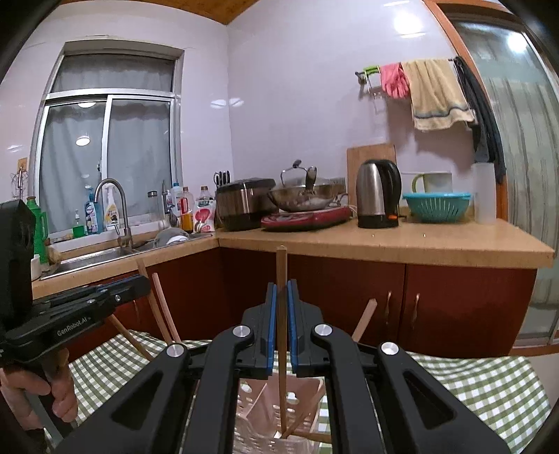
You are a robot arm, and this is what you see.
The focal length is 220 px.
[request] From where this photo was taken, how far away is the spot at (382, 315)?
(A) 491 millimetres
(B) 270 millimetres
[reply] A
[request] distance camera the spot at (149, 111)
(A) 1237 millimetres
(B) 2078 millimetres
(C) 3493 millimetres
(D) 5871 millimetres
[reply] A
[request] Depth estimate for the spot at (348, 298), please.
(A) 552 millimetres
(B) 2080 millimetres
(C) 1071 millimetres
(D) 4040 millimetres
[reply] A
